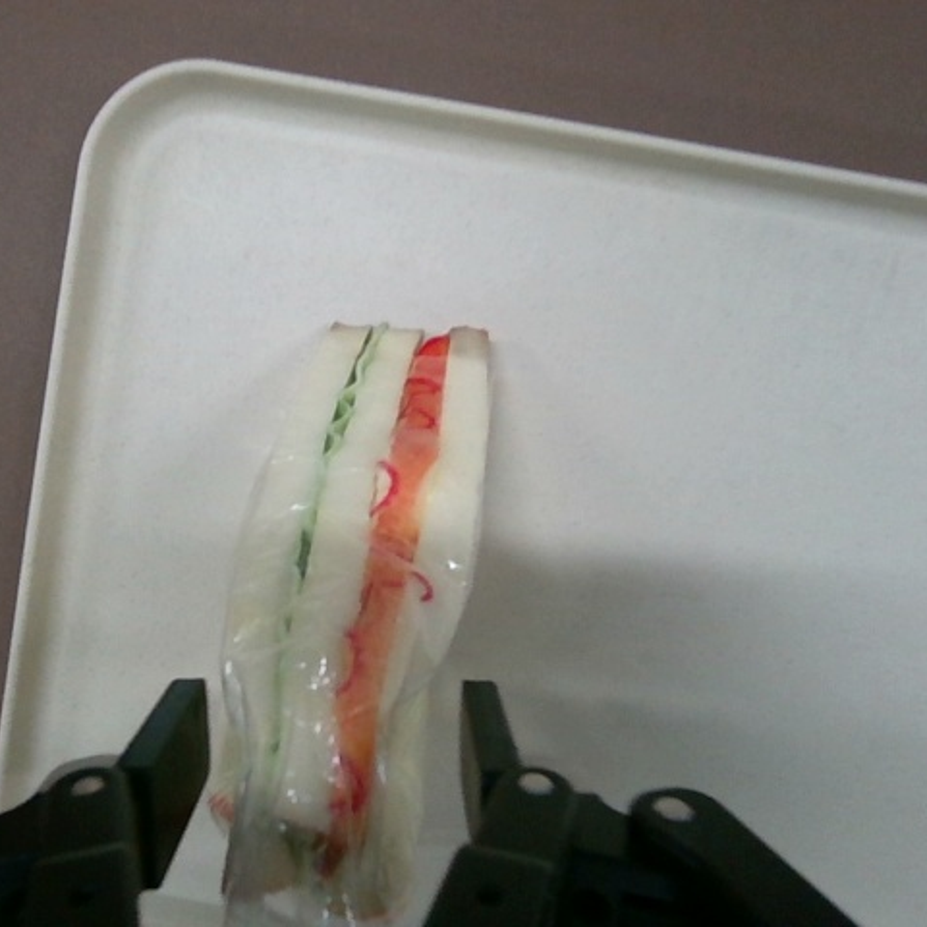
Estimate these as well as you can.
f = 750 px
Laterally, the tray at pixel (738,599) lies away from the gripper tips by 0.11 m right.
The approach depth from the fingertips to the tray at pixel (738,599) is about 0.06 m.
